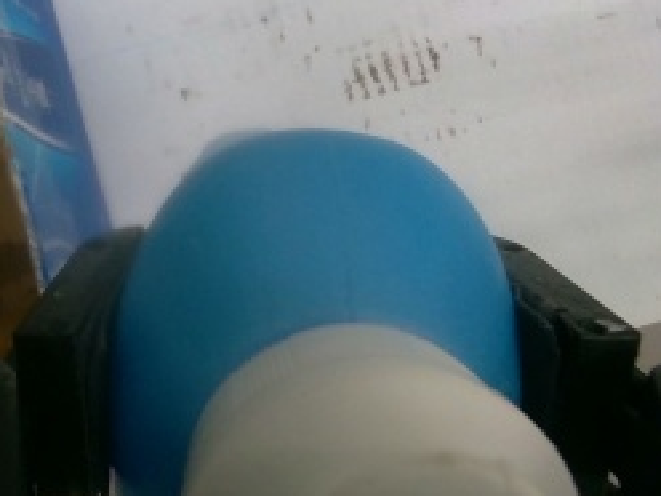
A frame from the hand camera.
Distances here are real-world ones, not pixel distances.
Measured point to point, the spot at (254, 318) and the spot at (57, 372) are 1 inch apart.
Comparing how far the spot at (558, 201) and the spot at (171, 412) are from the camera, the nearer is the spot at (171, 412).
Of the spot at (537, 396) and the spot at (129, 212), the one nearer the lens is the spot at (537, 396).
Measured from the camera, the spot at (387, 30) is 17 inches away.
